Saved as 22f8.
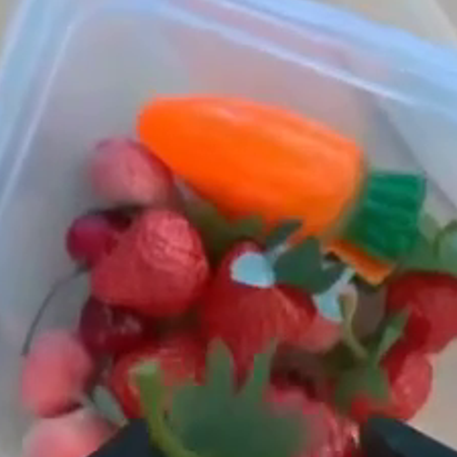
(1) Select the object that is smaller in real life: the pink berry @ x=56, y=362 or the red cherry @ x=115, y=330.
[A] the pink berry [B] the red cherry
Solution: B
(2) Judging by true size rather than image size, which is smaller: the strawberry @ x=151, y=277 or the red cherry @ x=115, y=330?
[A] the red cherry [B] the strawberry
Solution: A
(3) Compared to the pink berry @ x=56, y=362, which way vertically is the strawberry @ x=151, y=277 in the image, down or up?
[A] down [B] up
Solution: B
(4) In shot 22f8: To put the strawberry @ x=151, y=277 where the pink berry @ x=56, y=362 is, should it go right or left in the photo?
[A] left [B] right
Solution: A
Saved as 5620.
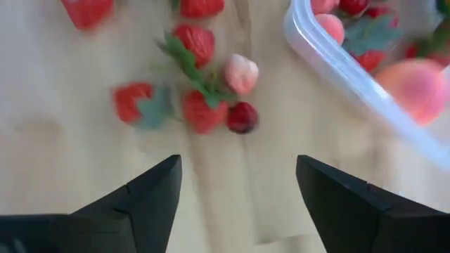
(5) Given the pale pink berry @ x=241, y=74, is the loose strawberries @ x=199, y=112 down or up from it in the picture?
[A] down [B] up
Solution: A
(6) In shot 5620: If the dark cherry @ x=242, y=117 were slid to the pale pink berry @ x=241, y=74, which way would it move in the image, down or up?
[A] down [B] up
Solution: B
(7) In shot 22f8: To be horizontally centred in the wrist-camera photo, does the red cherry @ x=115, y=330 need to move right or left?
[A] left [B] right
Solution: B
